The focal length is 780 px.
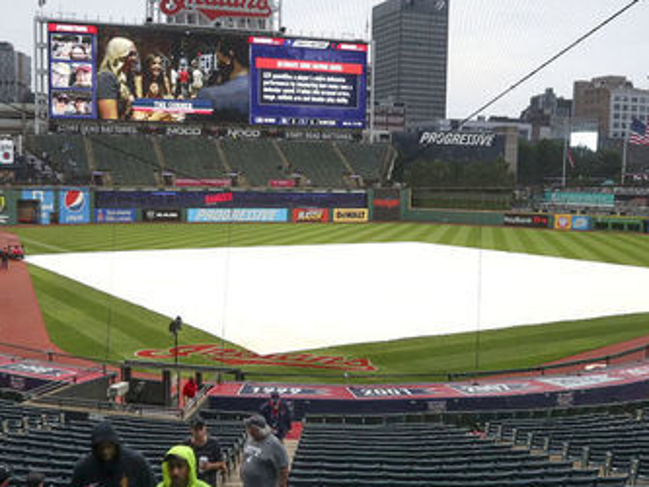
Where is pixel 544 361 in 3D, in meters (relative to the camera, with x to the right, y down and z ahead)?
(7.69, 4.18, 27.62)

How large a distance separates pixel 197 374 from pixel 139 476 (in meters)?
16.6

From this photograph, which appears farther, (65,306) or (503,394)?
(65,306)

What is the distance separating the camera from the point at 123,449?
5904 millimetres

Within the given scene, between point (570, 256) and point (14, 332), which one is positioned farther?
point (570, 256)

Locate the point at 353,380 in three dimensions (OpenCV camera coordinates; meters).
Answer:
(0.91, 4.35, 24.43)

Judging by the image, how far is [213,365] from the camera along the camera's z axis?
1006 inches

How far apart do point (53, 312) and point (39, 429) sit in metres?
19.7

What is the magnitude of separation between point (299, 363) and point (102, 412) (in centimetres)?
827

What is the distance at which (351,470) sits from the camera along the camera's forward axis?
37.6 ft

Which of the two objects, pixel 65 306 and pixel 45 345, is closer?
pixel 45 345

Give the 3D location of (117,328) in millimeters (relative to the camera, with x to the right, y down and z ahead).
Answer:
(-8411, 3461, 31128)

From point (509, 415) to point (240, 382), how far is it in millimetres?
7839

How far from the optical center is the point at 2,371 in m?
22.9

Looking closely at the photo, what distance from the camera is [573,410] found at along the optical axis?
21.5 metres

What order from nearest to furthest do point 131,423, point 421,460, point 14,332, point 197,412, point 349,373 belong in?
point 421,460
point 131,423
point 197,412
point 349,373
point 14,332

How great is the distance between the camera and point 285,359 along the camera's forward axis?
26759mm

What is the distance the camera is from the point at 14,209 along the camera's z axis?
250 ft

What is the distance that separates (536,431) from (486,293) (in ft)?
78.3

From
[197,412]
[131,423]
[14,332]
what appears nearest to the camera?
[131,423]

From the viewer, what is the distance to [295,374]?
24.9 metres

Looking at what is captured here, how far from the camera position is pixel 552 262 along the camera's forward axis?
5433 cm

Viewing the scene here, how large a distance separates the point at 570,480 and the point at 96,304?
1149 inches
